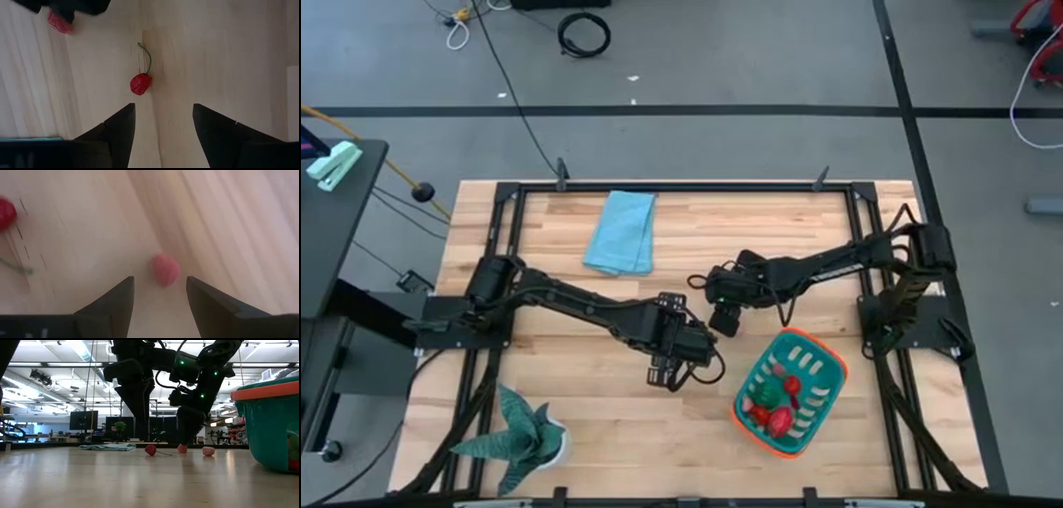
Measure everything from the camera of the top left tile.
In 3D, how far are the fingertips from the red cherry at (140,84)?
It measures 67 mm.
